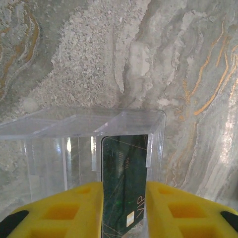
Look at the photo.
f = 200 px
Tell me how far into the scene point (131,213) sits, measured from the camera. 14.8 cm
Identify the one closer to the camera: point (112,156) or point (147,186). point (147,186)
What is the distance between the camera and point (9,140)? 16.2 cm
What distance is point (127,101) from the camera at? 15.3 cm
Estimate the camera's range to point (112,69). 14.7 cm
Tell me if point (26,148) is beyond 8 cm from the camera. yes
